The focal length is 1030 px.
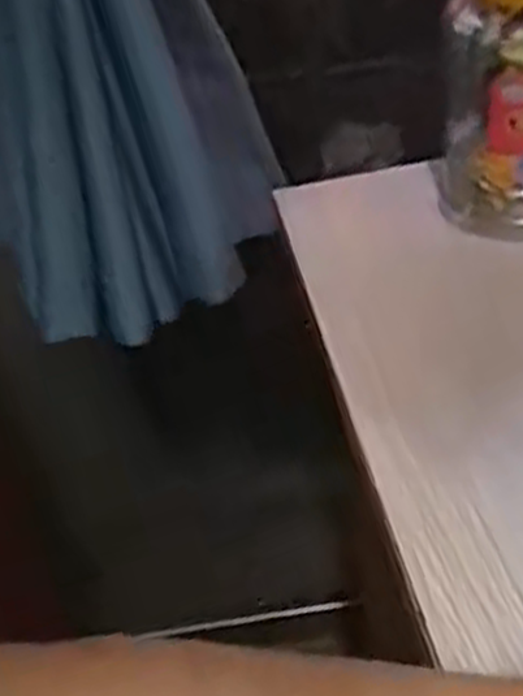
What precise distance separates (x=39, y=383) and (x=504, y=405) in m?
0.402

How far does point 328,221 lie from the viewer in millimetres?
726

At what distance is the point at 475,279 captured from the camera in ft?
2.061

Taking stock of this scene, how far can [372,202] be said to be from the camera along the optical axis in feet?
2.357

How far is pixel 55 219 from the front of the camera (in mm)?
913

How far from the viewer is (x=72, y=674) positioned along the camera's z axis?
1.113ft

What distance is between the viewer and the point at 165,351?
0.831m

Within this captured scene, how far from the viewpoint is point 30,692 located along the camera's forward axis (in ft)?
1.098

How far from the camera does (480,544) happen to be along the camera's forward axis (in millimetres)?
473

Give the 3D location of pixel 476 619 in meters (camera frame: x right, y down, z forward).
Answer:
(0.095, 0.120, 0.442)

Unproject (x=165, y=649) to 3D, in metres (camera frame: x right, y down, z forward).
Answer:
(-0.033, 0.103, 0.349)

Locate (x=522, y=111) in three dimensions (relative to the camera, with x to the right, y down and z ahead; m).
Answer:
(0.147, -0.132, 0.583)

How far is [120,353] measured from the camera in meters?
0.820
